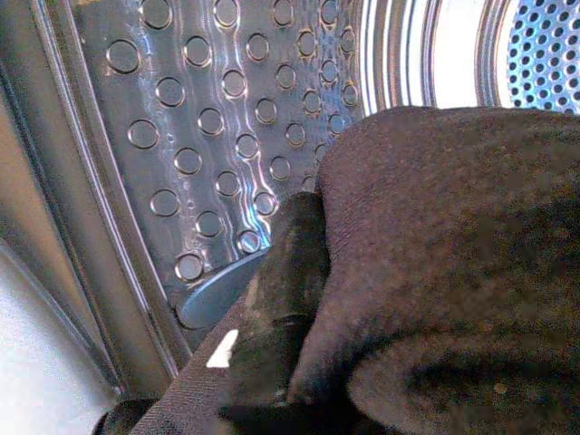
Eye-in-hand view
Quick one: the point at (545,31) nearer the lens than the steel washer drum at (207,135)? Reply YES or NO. NO.
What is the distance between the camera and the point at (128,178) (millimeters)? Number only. 228
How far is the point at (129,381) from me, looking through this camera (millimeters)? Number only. 199
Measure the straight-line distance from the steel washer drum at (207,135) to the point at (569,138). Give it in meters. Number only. 0.244
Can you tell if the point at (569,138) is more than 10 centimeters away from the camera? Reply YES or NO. NO.
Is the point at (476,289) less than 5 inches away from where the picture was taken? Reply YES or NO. YES.
